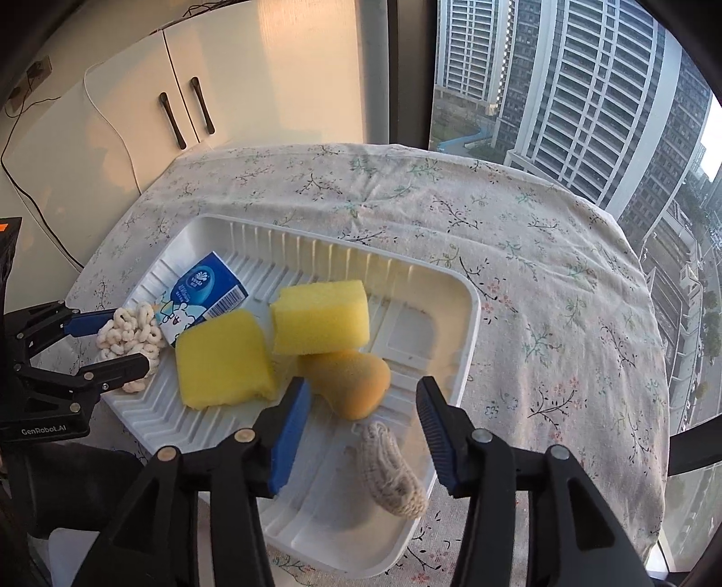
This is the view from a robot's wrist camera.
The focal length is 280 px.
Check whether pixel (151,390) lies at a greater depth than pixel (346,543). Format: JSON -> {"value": true}
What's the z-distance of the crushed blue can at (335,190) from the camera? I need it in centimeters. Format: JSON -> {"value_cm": null}
